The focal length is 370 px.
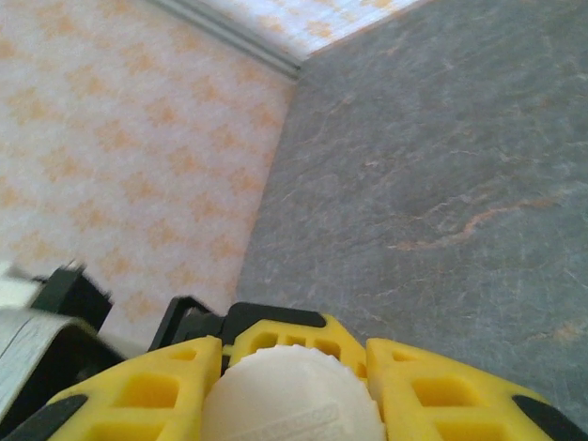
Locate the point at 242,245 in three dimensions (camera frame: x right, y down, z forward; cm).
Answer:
(-10.7, 5.2, 77.3)

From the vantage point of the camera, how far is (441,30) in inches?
16.85

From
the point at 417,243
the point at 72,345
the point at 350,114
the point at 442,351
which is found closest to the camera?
the point at 72,345

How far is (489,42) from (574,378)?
31.4 centimetres

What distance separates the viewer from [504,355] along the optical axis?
0.928ft

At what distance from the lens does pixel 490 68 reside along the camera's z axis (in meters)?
0.358

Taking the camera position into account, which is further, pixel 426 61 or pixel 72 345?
pixel 426 61

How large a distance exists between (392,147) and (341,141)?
112 mm

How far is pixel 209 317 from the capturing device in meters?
0.157

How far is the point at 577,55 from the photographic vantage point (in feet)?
0.961

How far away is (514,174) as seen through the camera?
1.026 ft

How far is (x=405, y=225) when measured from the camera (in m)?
0.399

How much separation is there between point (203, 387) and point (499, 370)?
0.292 metres

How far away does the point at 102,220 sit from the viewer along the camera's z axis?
0.639 metres

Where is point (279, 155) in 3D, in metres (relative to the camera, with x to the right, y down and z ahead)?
(-0.028, -0.125, 0.705)

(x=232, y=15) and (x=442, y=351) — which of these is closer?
(x=442, y=351)

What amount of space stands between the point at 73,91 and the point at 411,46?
1.731 feet

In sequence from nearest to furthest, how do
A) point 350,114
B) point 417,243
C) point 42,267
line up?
point 417,243
point 350,114
point 42,267

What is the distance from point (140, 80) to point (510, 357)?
0.668 metres

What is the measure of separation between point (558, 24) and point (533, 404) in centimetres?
37.5

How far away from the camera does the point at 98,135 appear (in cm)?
62.0

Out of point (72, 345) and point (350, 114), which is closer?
point (72, 345)

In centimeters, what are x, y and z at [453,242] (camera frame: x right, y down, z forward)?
(15.1, 2.1, 34.5)
